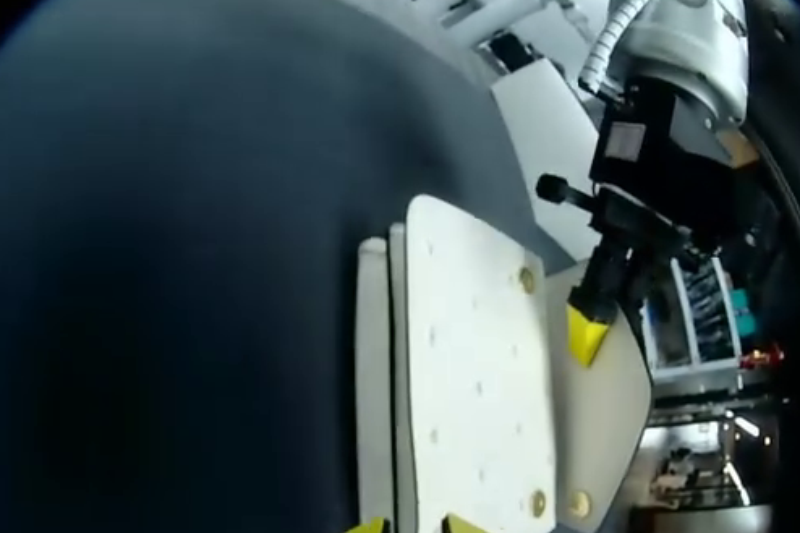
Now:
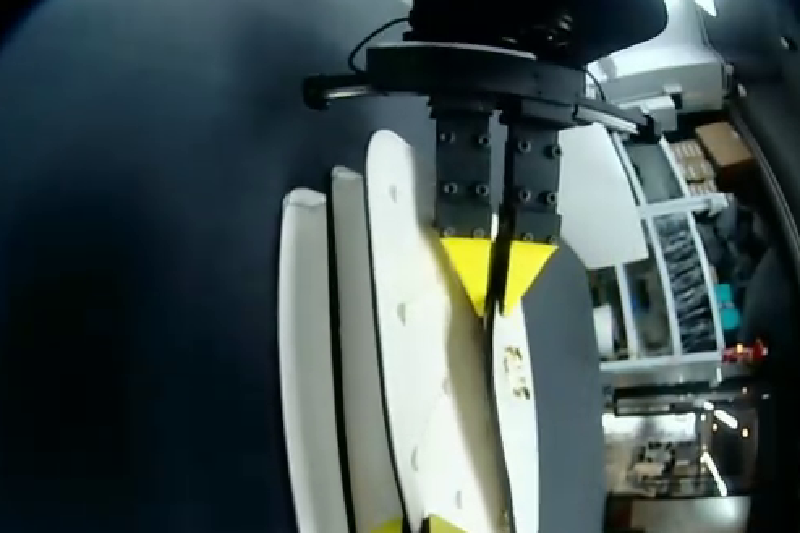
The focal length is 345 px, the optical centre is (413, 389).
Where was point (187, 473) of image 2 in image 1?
[237, 453]
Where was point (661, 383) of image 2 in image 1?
[683, 393]
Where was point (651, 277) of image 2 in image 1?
[668, 288]
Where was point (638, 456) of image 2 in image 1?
[662, 468]
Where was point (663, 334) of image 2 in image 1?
[681, 344]
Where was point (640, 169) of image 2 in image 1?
hidden
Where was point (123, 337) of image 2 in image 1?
[189, 349]
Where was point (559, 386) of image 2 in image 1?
hidden
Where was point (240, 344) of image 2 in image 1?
[280, 356]
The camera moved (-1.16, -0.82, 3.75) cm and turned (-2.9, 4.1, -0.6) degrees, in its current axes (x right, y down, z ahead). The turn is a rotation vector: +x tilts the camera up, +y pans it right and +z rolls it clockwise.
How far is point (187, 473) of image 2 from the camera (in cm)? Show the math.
Same point in image 1: (237, 453)
Lens distortion: too large to triangulate
Estimated depth ≈ 10.0 cm
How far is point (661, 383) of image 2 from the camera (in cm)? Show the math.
Same point in image 1: (683, 393)
Lens distortion: too large to triangulate
Estimated depth ≈ 226.7 cm
